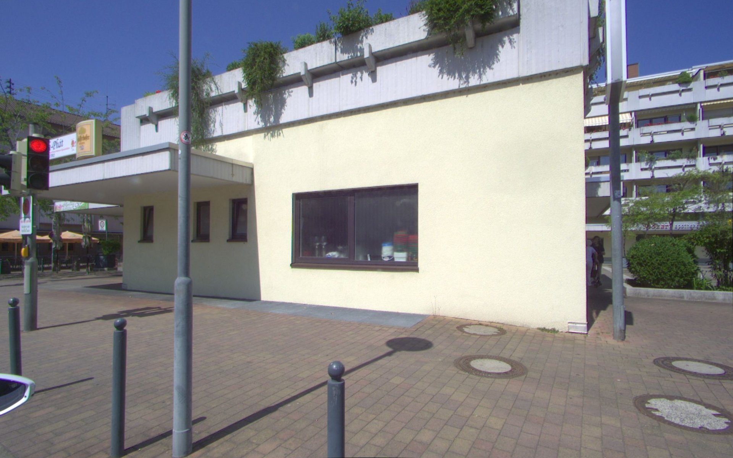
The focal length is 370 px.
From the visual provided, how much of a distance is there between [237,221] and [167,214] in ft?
8.46

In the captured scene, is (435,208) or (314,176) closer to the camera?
(435,208)

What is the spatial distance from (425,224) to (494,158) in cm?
159

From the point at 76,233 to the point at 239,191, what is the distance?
29.2 m

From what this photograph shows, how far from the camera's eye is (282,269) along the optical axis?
837 cm

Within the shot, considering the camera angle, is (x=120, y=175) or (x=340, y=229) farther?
(x=340, y=229)

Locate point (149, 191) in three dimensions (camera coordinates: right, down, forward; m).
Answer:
(-6.07, -1.19, 10.46)

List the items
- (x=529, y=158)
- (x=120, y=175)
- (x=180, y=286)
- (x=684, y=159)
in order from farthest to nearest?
(x=684, y=159) > (x=180, y=286) > (x=120, y=175) > (x=529, y=158)

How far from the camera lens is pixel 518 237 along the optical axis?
6082mm

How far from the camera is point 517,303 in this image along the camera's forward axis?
6.02 m

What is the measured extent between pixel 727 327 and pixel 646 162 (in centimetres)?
2928

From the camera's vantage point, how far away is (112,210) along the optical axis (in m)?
15.7

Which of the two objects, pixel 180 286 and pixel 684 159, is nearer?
pixel 180 286

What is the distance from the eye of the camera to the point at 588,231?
5.62 metres

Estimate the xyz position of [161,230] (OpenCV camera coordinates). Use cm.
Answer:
(-572, -14, 1041)

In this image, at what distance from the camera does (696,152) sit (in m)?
28.4

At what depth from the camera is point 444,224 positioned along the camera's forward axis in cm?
664

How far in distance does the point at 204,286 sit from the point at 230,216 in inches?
72.6

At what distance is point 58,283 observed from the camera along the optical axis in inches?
495

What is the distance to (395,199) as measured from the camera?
720cm

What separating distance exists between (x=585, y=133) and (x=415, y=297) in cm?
372

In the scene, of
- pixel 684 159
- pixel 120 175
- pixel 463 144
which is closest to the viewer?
pixel 463 144

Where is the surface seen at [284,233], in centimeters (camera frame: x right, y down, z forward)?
(-183, -6, 835)
